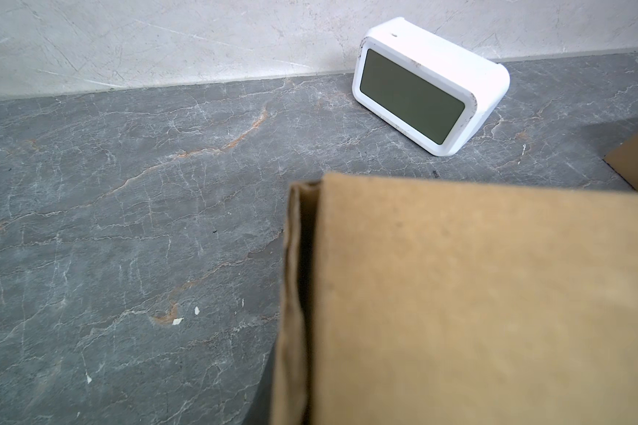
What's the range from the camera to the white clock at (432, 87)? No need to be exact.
Approx. 22 centimeters

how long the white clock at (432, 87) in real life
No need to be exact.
Approx. 13 centimeters

